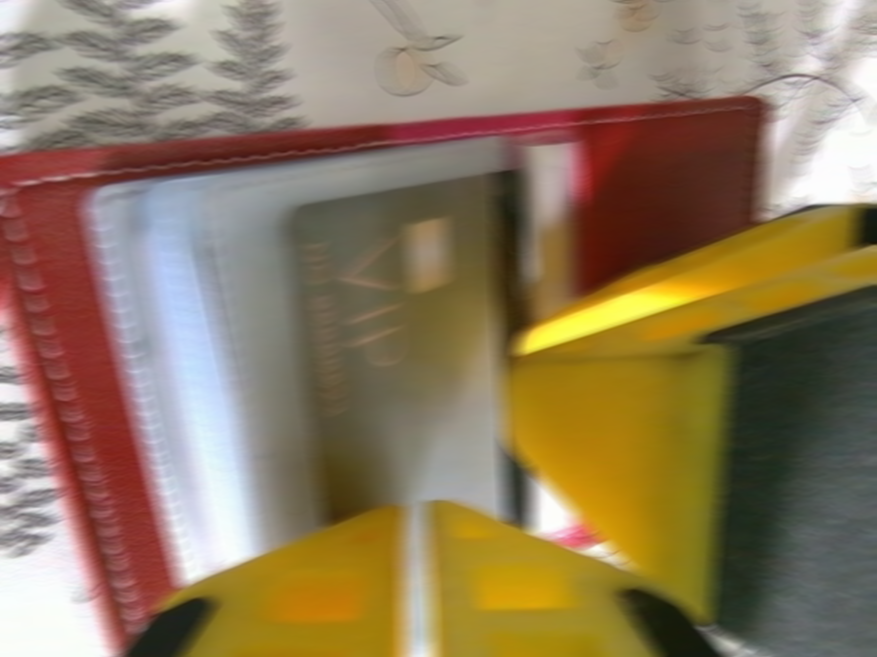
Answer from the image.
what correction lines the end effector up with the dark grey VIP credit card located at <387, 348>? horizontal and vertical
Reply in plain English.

0.5 centimetres left and 2.9 centimetres up.

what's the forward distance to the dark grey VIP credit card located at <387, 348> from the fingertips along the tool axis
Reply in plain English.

Estimated 0.9 centimetres.

